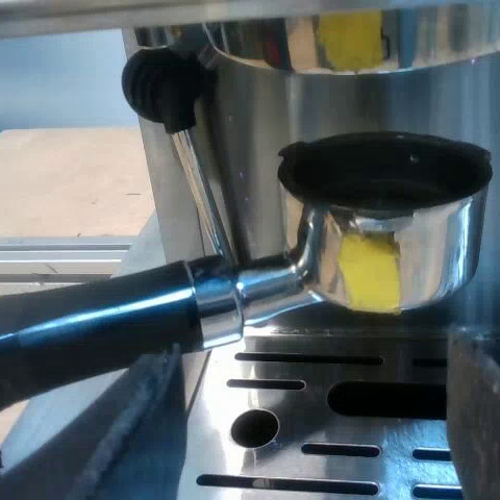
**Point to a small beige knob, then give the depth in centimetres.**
I can't tell, because I don't see any small beige knob.

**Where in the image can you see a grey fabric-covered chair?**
I don't see the grey fabric-covered chair anywhere in the frame.

